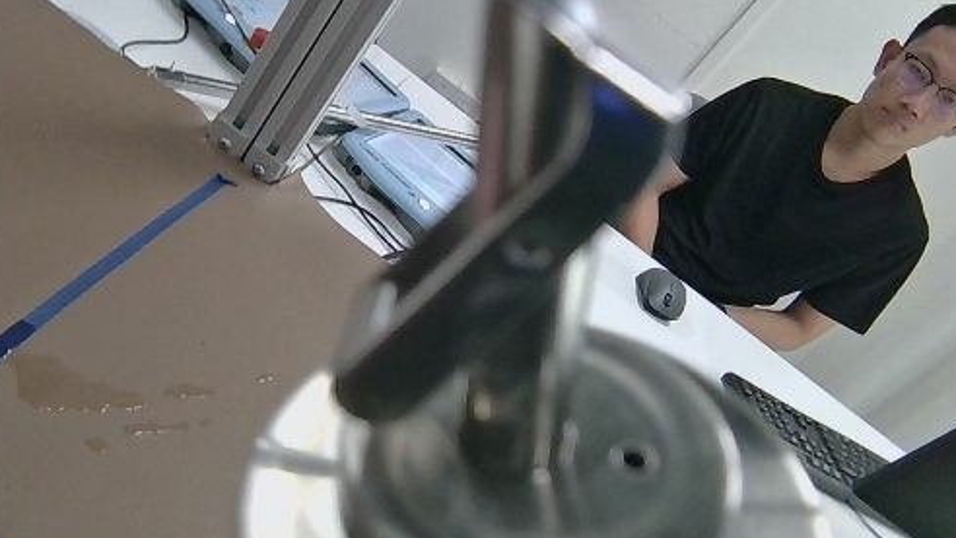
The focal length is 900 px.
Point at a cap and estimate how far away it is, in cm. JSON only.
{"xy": [546, 492], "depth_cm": 12.5}
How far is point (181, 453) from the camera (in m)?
0.467
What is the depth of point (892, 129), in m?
1.521
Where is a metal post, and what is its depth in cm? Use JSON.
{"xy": [352, 8], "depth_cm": 61.5}
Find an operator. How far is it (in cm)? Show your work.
Position in the image: (828, 202)
Opposite edges: (742, 83), (922, 201)
Size in pixels = √((922 - 742)² + (201 - 83)²) = 215 px
Actual size ≈ 38.3 cm
Distance = focal length · actual size / size in pixels = 900 · 38.3 / 215 = 160.3 cm
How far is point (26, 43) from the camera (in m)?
0.652
